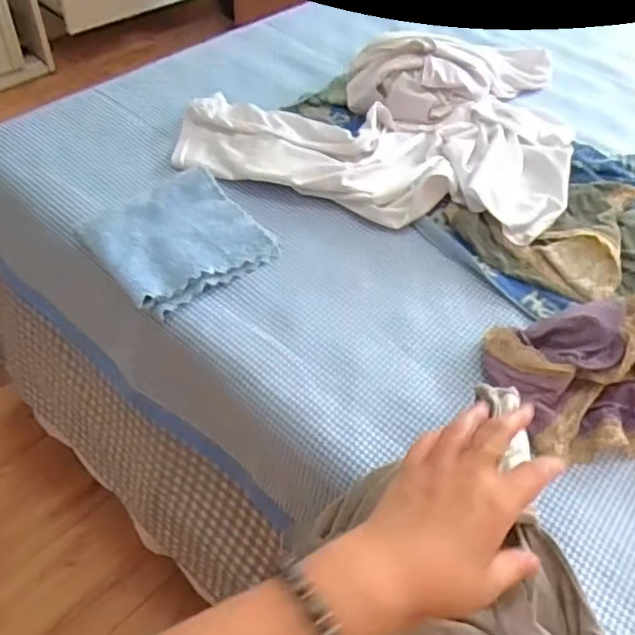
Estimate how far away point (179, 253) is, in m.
0.575
